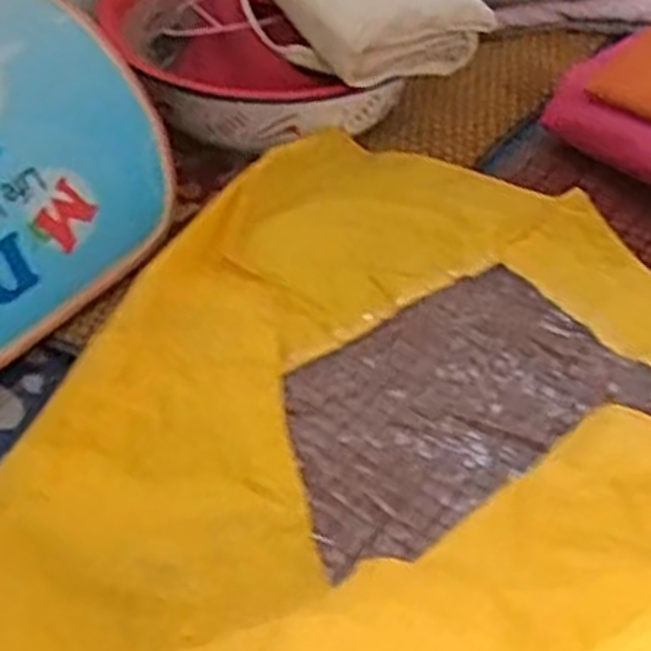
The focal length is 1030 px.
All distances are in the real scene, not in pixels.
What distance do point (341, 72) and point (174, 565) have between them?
1.713 ft

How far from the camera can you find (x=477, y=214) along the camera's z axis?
3.492ft

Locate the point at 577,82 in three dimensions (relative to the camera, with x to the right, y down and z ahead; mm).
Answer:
(282, -272, 1131)

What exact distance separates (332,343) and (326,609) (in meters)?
0.351

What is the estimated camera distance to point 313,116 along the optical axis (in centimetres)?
106.9

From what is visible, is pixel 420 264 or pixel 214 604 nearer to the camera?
pixel 214 604

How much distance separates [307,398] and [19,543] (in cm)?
26.2

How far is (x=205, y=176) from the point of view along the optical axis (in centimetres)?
115.0

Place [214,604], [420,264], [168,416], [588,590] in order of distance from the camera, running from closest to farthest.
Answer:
[588,590] < [214,604] < [168,416] < [420,264]

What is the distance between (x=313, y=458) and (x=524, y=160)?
49.3cm

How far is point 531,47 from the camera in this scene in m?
1.318

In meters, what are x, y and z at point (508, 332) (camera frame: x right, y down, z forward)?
(0.168, 0.007, 0.939)

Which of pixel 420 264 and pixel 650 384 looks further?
pixel 420 264

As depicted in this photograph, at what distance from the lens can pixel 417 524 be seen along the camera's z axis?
2.648ft

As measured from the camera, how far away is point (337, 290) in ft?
3.173

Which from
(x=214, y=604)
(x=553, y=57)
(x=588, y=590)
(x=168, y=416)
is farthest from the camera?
(x=553, y=57)

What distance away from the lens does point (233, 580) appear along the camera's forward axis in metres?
0.734

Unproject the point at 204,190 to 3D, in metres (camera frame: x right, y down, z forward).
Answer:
(-0.131, -0.145, 1.110)

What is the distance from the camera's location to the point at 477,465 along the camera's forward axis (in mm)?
841

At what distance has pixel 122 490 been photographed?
80.2 cm

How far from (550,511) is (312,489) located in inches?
8.50

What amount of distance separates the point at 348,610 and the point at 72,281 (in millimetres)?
456

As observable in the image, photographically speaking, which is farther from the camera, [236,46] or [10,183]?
[236,46]
